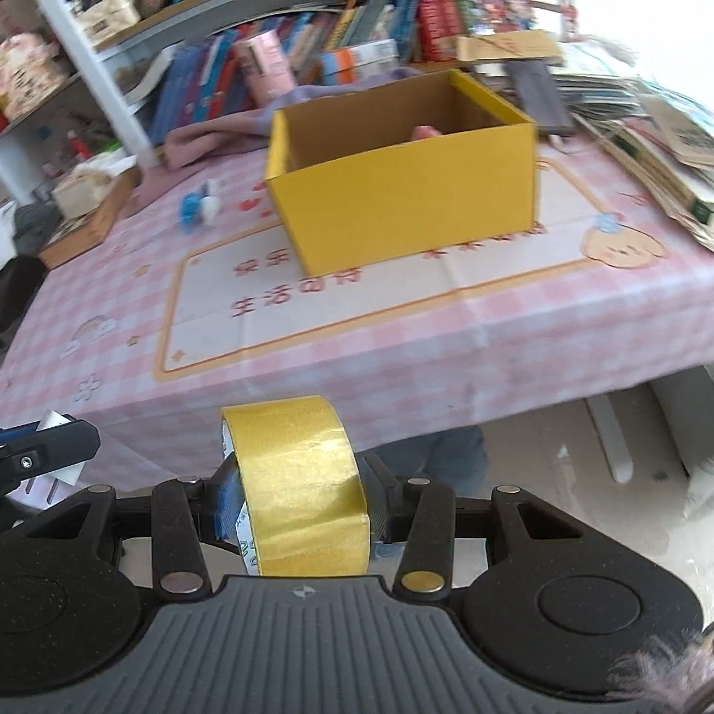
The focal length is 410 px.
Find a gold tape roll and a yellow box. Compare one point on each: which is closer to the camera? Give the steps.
Gold tape roll: at (301, 481), depth: about 11.7 cm
Yellow box: at (359, 194), depth: about 32.9 cm
Comparison: 11.7 < 32.9
Answer: gold tape roll
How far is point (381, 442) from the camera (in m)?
0.451
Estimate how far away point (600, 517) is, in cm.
76.6
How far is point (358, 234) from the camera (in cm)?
36.5
